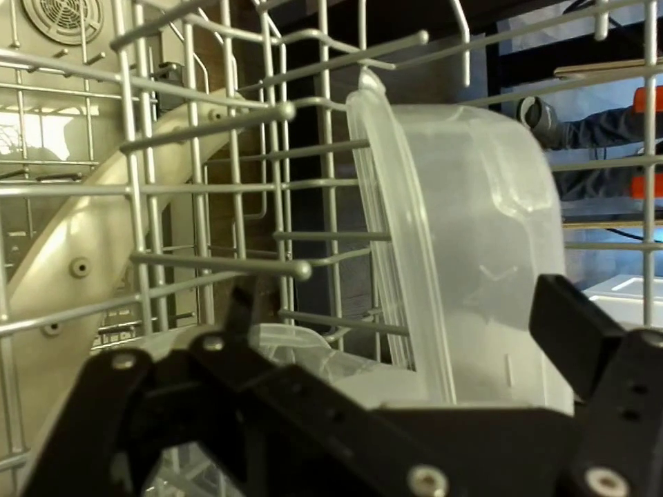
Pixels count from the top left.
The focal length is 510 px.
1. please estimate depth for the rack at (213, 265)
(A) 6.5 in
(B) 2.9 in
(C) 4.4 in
(A)
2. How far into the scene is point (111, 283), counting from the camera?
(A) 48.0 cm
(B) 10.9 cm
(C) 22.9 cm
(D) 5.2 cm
(C)
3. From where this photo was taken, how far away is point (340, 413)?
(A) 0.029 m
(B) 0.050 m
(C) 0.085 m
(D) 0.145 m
(C)
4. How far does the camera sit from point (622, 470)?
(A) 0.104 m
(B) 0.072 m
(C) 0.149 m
(B)
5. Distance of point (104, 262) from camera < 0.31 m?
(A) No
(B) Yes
(B)
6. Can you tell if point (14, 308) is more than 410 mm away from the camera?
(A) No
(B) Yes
(A)
